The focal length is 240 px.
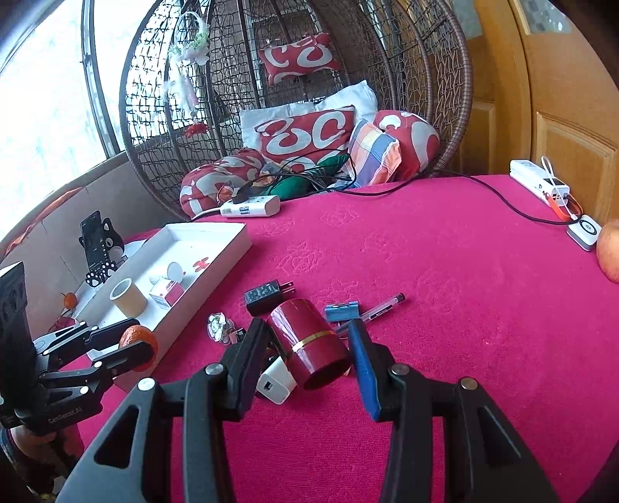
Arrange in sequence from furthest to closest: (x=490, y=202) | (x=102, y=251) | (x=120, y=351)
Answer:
(x=102, y=251) → (x=490, y=202) → (x=120, y=351)

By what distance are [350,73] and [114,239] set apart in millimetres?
1051

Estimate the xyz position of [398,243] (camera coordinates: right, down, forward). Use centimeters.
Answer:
(12.3, -2.5, 30.3)

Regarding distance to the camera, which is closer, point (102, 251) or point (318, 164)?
point (102, 251)

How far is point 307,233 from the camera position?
379 mm

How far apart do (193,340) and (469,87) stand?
26.86 inches

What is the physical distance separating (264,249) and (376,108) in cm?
74.7

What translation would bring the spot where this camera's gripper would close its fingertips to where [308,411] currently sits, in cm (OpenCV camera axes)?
(0.1, 8.5, 3.8)

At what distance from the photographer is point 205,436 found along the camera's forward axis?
0.05 metres

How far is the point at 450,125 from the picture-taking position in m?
0.43

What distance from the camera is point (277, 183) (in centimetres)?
61.5

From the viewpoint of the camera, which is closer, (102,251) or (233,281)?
(233,281)

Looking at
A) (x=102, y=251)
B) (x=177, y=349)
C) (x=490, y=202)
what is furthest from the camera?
(x=102, y=251)

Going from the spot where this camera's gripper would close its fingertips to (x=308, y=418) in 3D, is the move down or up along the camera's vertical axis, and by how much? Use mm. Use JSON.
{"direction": "down", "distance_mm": 89}

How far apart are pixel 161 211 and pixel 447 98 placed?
3.433 ft

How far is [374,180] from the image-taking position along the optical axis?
466 mm

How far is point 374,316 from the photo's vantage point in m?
0.22

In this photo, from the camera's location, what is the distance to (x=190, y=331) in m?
0.27

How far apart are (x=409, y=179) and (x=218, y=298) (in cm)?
41.3

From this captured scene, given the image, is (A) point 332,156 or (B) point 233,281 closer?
(B) point 233,281

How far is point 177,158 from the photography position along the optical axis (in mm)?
693

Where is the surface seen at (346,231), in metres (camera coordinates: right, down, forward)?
(0.059, -0.046, 0.356)

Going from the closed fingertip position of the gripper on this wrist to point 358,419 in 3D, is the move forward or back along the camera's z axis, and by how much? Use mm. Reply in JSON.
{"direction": "forward", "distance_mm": 22}

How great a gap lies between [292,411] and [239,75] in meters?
1.16

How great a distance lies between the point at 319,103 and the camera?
877 millimetres

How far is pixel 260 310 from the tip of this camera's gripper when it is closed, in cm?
14.3

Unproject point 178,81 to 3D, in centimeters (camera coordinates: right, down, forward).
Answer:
(-40.2, -56.5, 50.5)
